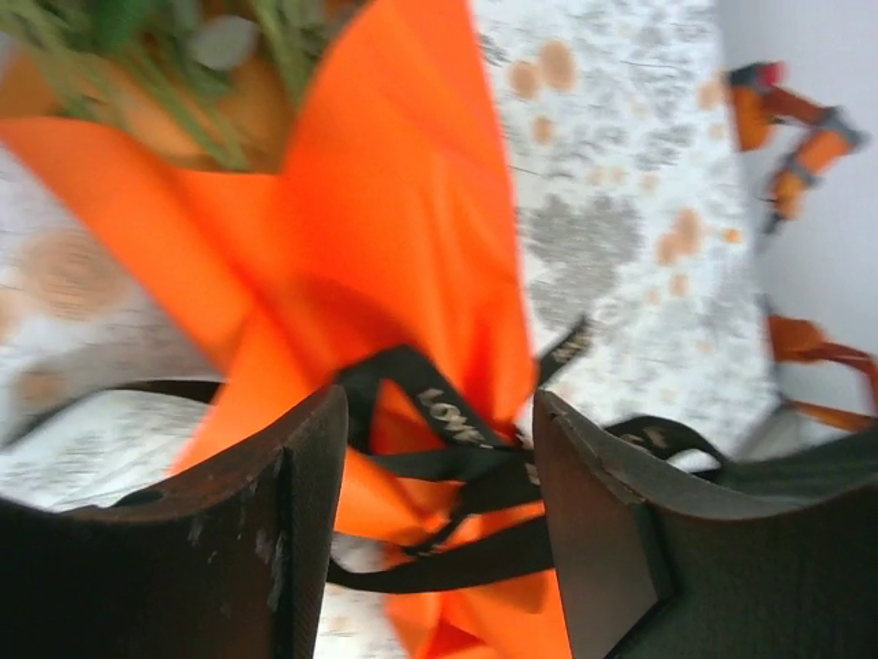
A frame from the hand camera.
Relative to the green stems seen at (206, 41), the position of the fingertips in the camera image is lower.
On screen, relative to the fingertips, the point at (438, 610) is lower.
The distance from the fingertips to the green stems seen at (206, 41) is 21 cm.
